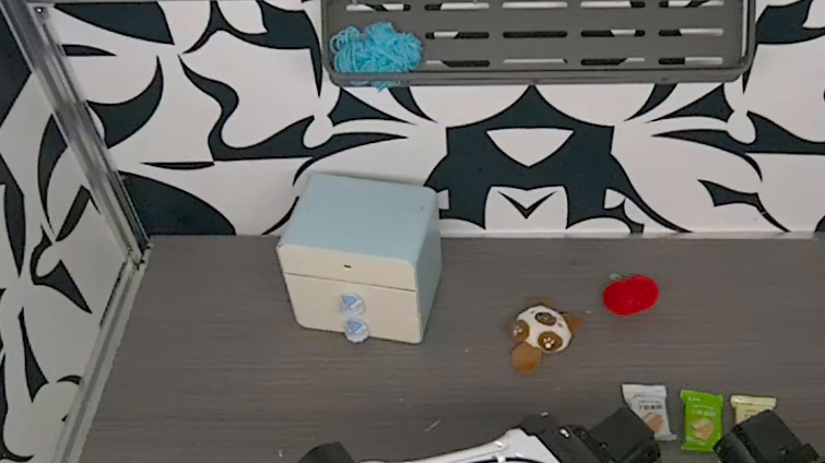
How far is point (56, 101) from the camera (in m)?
1.044
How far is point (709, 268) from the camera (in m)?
1.214
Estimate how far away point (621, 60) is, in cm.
104.6
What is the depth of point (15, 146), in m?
0.950
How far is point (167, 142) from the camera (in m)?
1.133
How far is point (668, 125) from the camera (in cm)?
112.0
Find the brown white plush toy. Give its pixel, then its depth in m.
(541, 328), 1.082 m
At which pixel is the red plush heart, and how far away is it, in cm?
(635, 295), 113.7 cm
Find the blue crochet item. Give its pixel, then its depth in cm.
(380, 51), 92.1 cm
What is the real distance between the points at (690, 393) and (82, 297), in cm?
82.7
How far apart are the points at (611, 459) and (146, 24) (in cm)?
76.0
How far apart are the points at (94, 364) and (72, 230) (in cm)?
18.5
